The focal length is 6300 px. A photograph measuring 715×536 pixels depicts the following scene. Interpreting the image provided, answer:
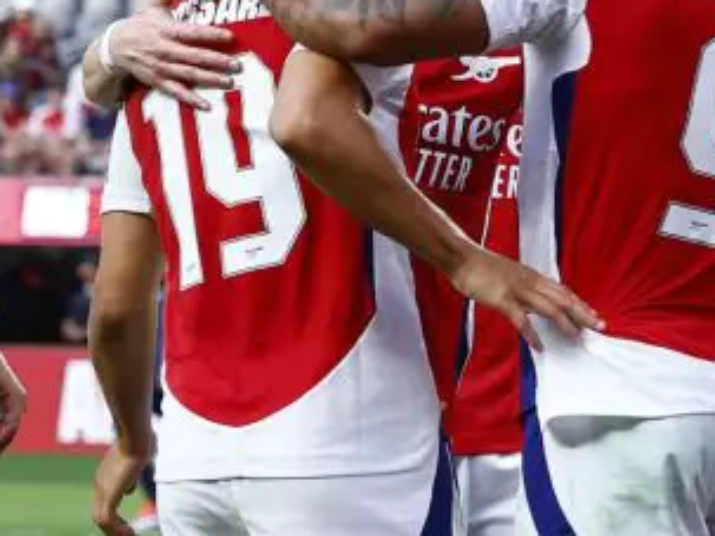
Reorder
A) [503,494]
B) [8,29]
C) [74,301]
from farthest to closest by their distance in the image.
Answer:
[8,29] > [74,301] > [503,494]

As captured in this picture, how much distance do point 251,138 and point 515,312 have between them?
0.73 meters

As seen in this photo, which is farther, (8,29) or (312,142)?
(8,29)

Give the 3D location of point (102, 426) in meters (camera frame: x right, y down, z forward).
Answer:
(-1.80, 1.12, 44.52)

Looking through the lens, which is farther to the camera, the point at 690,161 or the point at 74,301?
the point at 74,301

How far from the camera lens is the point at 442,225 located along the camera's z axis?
11007 millimetres

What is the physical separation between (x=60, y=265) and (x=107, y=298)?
116 feet

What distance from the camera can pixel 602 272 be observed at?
11.1 metres

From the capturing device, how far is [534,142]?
1125 centimetres

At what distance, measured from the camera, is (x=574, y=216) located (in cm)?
1117

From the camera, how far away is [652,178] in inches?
436

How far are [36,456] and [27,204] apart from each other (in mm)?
2847

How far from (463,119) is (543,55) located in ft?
5.02

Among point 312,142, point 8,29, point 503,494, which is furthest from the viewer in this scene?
point 8,29

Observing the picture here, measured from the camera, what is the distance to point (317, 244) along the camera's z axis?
37.5ft

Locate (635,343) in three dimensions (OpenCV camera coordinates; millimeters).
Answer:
(490, 133, 11079)

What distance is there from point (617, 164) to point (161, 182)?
104 cm

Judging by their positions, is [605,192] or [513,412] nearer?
[605,192]

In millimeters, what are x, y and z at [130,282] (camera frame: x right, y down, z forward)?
(-442, 28, 12297)

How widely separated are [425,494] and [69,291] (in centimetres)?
3633

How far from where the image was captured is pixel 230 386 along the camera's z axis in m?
11.5

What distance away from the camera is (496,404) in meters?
13.7

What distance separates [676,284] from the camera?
11.2 metres
